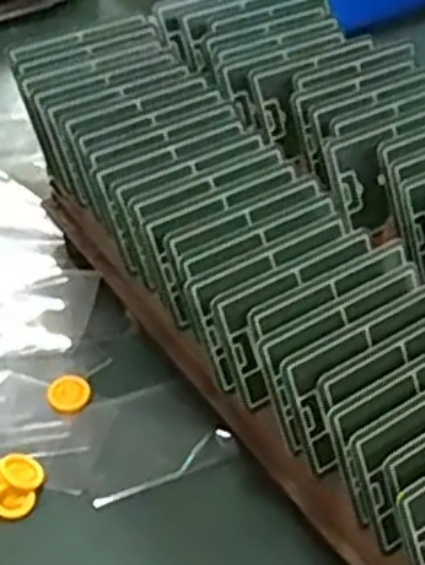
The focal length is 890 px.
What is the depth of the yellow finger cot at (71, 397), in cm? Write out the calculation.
Edges: (46, 395), (92, 395)
Physical span ≈ 2.3 cm
Span in pixels = 92 − 46 = 46 px
Distance = focal length × physical span ÷ span in pixels = 890 × 2.3 ÷ 46 = 44.5 cm
